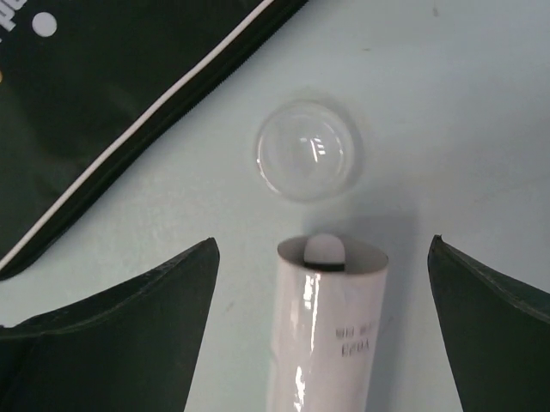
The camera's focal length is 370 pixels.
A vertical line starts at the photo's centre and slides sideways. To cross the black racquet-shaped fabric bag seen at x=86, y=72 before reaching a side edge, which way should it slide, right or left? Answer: left
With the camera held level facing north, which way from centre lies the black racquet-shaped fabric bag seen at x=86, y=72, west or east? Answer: west
